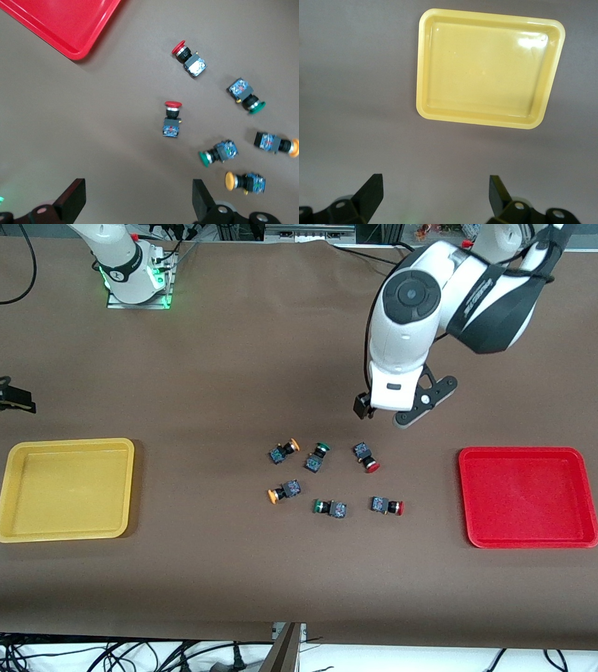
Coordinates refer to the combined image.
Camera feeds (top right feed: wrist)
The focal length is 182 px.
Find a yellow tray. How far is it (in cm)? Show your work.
Position in the image: (421, 70)
Endpoints: (417, 62), (554, 76)
Apparent span = sqrt((554 - 417)**2 + (76 - 62)**2) = 138 px
Real span ~ 33.5 cm
Distance from the camera = focal length * real span / apparent span = 182 * 33.5 / 138 = 44.2 cm
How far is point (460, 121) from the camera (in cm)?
48.4
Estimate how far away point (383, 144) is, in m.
0.543
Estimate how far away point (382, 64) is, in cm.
47.0
